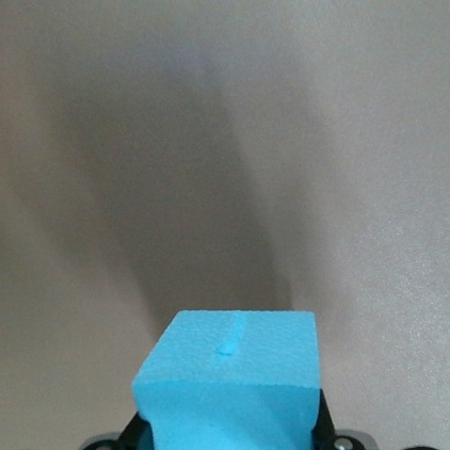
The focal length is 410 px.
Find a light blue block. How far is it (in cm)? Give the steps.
Location: (226, 388)
Opposite edges: (139, 411), (317, 411)
Size in pixels = 317 - 139 = 178 px
Physical size ≈ 5.5 cm
Distance = focal length * physical size / size in pixels = 410 * 5.5 / 178 = 12.7 cm
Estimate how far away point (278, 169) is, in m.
0.198
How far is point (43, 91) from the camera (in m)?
0.205
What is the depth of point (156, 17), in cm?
19.2
